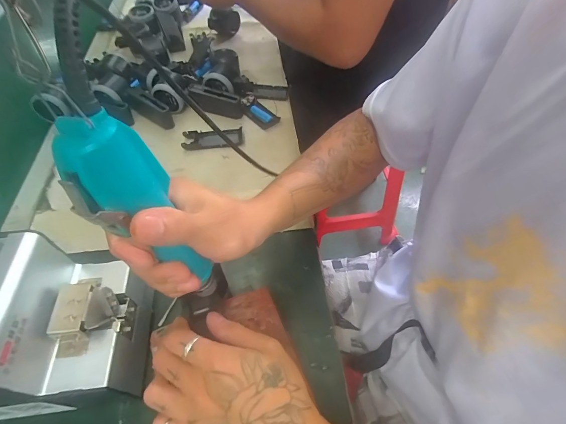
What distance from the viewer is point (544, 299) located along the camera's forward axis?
0.218 m

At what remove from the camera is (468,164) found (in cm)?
26.1

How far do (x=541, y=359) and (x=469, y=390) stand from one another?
81mm

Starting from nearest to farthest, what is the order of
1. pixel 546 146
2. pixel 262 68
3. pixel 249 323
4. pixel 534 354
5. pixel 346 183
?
pixel 546 146 → pixel 534 354 → pixel 249 323 → pixel 346 183 → pixel 262 68

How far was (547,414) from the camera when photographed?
0.741 feet

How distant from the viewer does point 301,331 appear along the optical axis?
1.207 ft

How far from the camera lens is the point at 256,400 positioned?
0.793 ft

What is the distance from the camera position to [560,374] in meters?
0.218

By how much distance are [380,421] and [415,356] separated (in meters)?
0.128

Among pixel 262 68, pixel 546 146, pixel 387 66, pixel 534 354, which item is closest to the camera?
pixel 546 146

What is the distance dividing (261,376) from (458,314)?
0.665 feet

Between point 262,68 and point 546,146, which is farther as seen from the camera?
point 262,68

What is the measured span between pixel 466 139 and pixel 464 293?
0.480 ft

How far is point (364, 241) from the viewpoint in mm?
1247

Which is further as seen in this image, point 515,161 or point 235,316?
point 235,316

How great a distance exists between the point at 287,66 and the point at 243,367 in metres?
0.778

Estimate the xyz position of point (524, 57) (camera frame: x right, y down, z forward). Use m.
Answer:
(0.166, -0.106, 0.212)

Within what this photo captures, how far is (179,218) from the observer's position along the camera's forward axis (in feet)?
0.672

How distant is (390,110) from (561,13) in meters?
0.159

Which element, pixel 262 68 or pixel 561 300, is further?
pixel 262 68

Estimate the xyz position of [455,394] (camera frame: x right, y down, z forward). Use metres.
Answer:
(0.166, 0.176, 0.298)

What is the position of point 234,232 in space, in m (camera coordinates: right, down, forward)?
(-0.038, 0.016, 0.249)

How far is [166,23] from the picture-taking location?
0.763 metres
